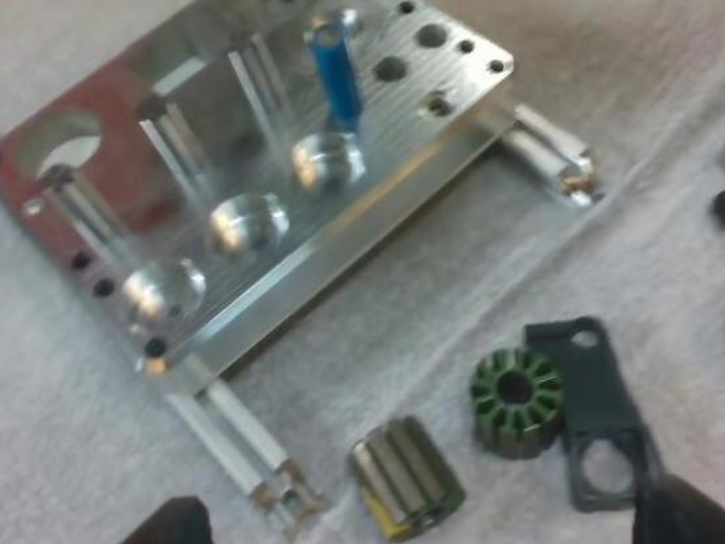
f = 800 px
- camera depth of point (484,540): 34.0 cm
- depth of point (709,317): 37.3 cm
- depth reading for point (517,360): 34.2 cm
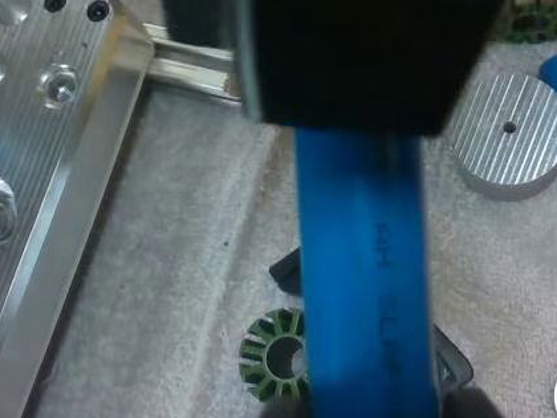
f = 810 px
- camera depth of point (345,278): 8.3 cm
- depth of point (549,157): 31.3 cm
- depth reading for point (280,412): 8.4 cm
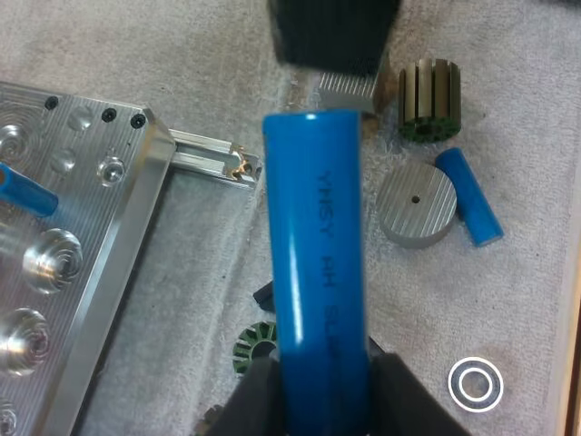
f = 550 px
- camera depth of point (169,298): 37.1 cm
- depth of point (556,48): 36.8 cm
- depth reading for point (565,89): 36.0 cm
